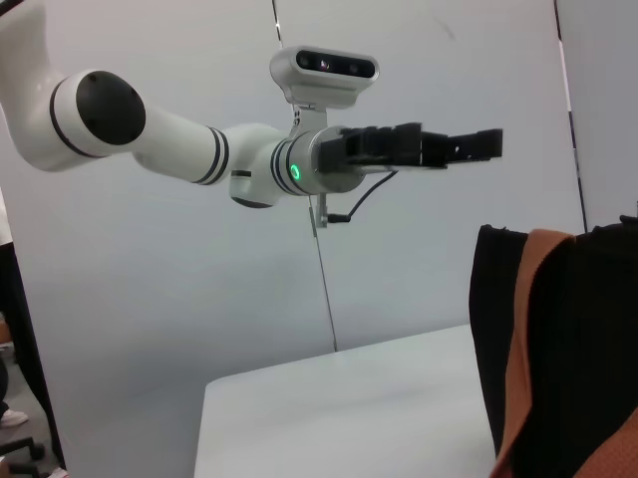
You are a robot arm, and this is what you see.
- The spot at pixel (559,74) — depth? Answer in a sentence.
- The distance between the lens and the spot at pixel (559,74) is 94.8 cm.
- depth of the spot at pixel (40,245)
Answer in a sentence.
- By my estimate, the spot at pixel (40,245) is 84.3 cm from the camera.
- I'd like the distance from the camera to the spot at pixel (526,173). Answer in a sentence.
- From the viewpoint of this photo, the spot at pixel (526,173) is 95.4 cm away.
- How far back is the spot at pixel (302,255) relative to the spot at pixel (220,410), as seen by the camera? Answer in a sentence.
- Subtracting the depth of the spot at pixel (220,410) from that of the spot at pixel (302,255) gives 14.1 cm.
- In three-dimensional space, how far apart are the spot at pixel (40,245) and the spot at pixel (81,95)? Answer in a sentence.
- The distance of the spot at pixel (40,245) from the spot at pixel (81,95) is about 41.6 cm.
- Which is at a greater distance from the camera, the spot at pixel (363,47) or the spot at pixel (81,95)? Answer in a sentence.
- Measured from the camera, the farther of the spot at pixel (363,47) and the spot at pixel (81,95) is the spot at pixel (363,47).
- Roughly how far is the spot at pixel (302,255) from the spot at pixel (220,410) in the actual scene? Answer in a sentence.
- From the spot at pixel (302,255) to the spot at pixel (220,410) it is 25.5 cm.
- In three-dimensional space, how far apart are the spot at pixel (363,47) and the spot at pixel (559,74)? Answer in a sentence.
- The real-world distance between the spot at pixel (363,47) and the spot at pixel (559,74) is approximately 31.6 cm.
